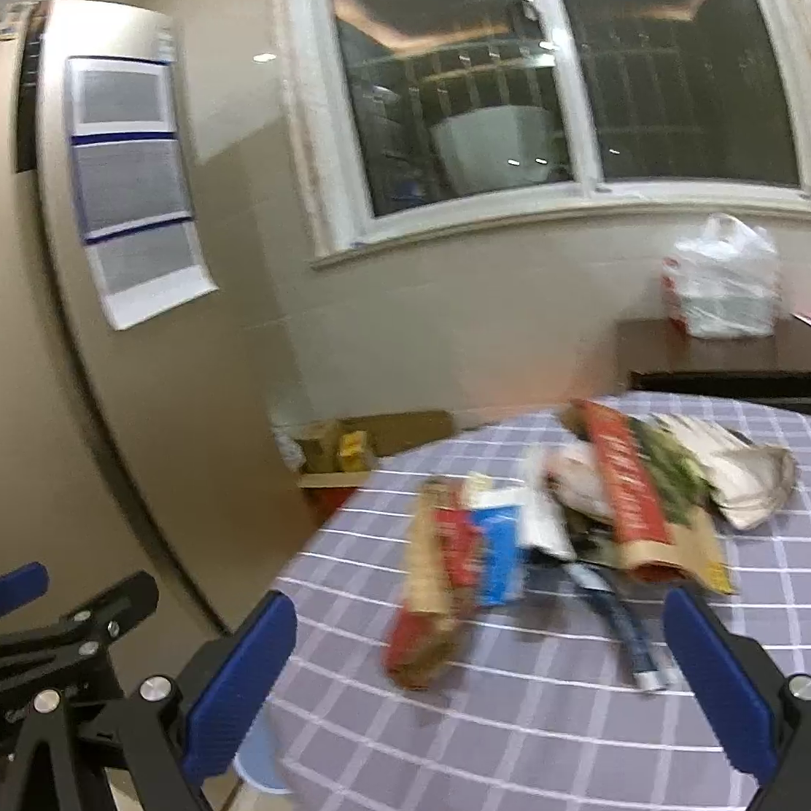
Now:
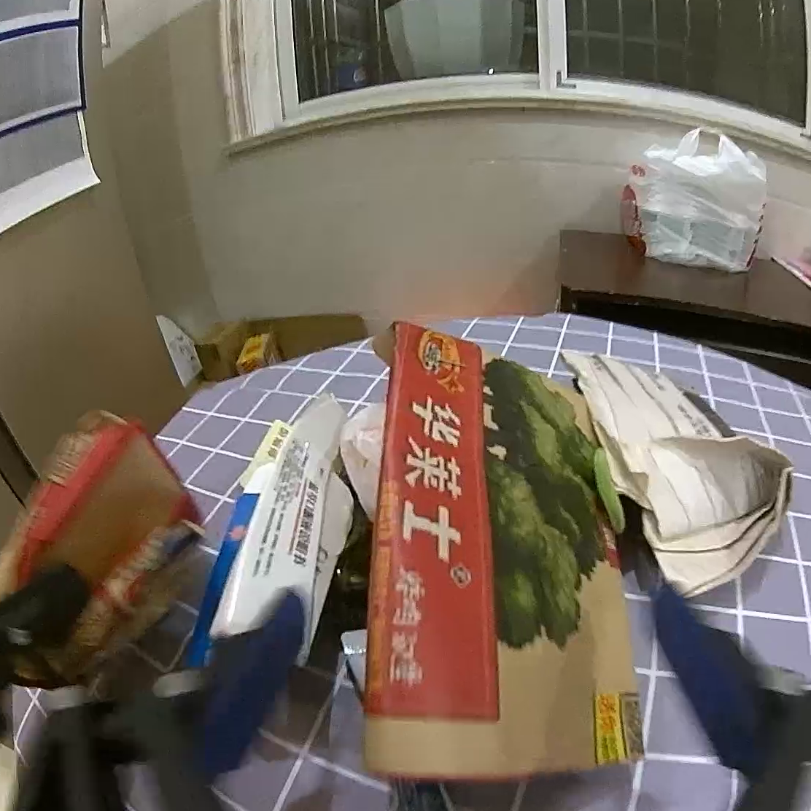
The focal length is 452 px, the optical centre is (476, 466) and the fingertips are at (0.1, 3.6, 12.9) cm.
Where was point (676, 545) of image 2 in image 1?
[732, 504]
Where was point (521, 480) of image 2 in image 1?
[656, 468]
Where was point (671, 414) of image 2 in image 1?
[720, 440]
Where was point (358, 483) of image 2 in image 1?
[573, 482]
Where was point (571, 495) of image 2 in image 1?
[677, 477]
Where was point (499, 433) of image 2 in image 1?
[642, 450]
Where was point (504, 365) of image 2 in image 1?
[634, 419]
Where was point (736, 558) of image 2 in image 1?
[768, 509]
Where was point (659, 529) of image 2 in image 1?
[722, 497]
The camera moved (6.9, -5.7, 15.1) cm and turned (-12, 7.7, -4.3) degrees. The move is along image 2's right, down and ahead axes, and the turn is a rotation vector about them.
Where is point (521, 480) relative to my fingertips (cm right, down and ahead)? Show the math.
Match in image 1: (656, 468)
Lens distortion: small
Without the rotation = (656, 468) rotated by (12, -7.7, 4.3) degrees = (594, 385)
Parallax in y = 385 − 480 = -95 px
Pixels from centre = 385 − 466 = -81 px
Depth = (focal length × move down − pixels from centre × move ahead) / parallax = (452 × (-5.7) − (-81) × 15.1) / (-95) = (-2576.4 − (-1223.1)) / (-95) = -1353.3 / (-95) = 14.2 cm
Right of the camera = (x − centre x) × depth / focal length = (521 − 476) × 14.2 / 452 = 1.4 cm
Down from the camera = (y − centre y) × depth / focal length = (480 − 466) × 14.2 / 452 = 0.4 cm
From the fingertips = (right, down, depth) − fingertips = (1.4, 0.4, 14.2) − (0.1, 3.6, 12.9) = (1.3, -3.2, 1.3) cm
If I closed now, would that point be between the fingertips? no
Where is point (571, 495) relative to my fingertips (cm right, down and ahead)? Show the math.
Match in image 1: (677, 477)
Lens distortion: small
Without the rotation = (677, 477) rotated by (12, -7.7, 4.3) degrees = (612, 396)
Parallax in y = 396 − 495 = -99 px
Pixels from centre = 396 − 466 = -70 px
Depth = (focal length × move down − pixels from centre × move ahead) / parallax = (452 × (-5.7) − (-70) × 15.1) / (-99) = (-2576.4 − (-1057)) / (-99) = -1519.4 / (-99) = 15.3 cm
Right of the camera = (x − centre x) × depth / focal length = (571 − 476) × 15.3 / 452 = 3.2 cm
Down from the camera = (y − centre y) × depth / focal length = (495 − 466) × 15.3 / 452 = 1.0 cm
From the fingertips = (right, down, depth) − fingertips = (3.2, 1.0, 15.3) − (0.1, 3.6, 12.9) = (3.1, -2.6, 2.4) cm
If I closed now, would that point be between the fingertips? no
